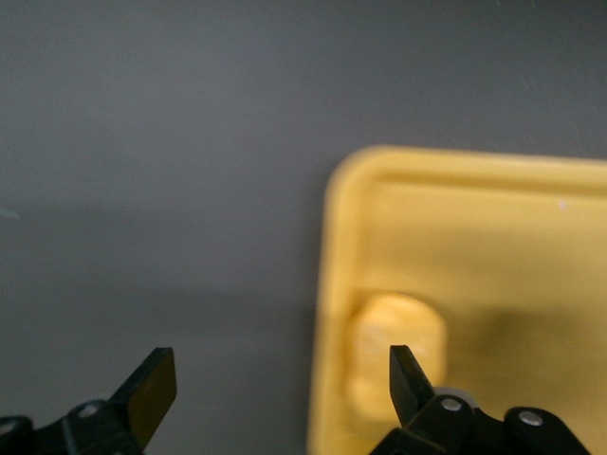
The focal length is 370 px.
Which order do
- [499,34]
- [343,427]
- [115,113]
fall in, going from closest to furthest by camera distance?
[499,34] < [115,113] < [343,427]

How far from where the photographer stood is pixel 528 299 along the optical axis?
26.8 centimetres

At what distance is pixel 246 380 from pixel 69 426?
21.7cm

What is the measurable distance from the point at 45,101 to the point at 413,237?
29.1 centimetres

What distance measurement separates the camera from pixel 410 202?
0.26 meters

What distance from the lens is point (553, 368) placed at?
0.906ft

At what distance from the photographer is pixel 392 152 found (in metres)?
0.24

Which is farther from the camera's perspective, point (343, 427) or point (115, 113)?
point (343, 427)

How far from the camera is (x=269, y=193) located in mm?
272

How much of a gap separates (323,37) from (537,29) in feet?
0.46

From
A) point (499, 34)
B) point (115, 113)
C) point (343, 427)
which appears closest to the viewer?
point (499, 34)

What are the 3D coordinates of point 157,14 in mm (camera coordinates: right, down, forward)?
(-104, -152, 254)

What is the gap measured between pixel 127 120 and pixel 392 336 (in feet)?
0.81

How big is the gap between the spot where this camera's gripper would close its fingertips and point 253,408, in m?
0.17

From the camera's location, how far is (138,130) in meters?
0.27

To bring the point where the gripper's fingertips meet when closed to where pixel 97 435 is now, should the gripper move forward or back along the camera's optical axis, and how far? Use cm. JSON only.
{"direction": "back", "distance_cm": 7.3}

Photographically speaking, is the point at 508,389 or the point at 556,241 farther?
the point at 508,389

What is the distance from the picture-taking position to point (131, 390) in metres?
0.12

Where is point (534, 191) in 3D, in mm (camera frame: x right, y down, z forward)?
(158, -28, 253)

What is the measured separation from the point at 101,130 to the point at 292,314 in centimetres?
20.1

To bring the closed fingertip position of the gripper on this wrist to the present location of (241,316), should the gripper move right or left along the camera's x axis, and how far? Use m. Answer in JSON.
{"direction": "left", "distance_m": 0.041}

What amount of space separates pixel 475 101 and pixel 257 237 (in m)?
0.18

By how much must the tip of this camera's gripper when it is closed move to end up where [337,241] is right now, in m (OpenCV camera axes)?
(0.031, -0.056, 0.089)

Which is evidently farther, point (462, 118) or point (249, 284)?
point (249, 284)

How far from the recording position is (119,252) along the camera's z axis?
29.0 centimetres

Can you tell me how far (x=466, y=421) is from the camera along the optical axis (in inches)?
3.87

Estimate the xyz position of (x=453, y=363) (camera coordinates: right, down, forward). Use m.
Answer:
(0.114, 0.102, 0.282)
